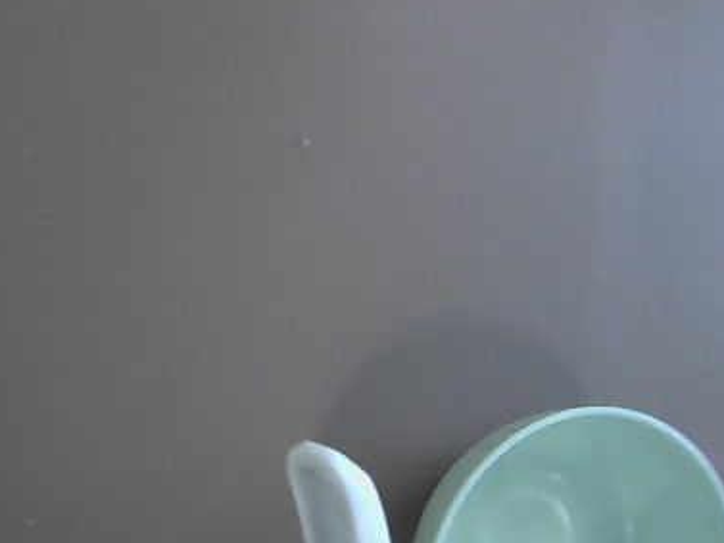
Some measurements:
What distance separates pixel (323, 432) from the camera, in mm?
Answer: About 360 millimetres
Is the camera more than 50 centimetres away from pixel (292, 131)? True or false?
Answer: False
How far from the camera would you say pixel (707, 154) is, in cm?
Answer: About 42.8 centimetres
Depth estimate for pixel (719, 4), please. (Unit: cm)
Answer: About 43.2 centimetres
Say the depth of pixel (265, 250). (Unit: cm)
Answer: About 35.2 centimetres
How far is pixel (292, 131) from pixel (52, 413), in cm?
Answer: About 14.1 centimetres
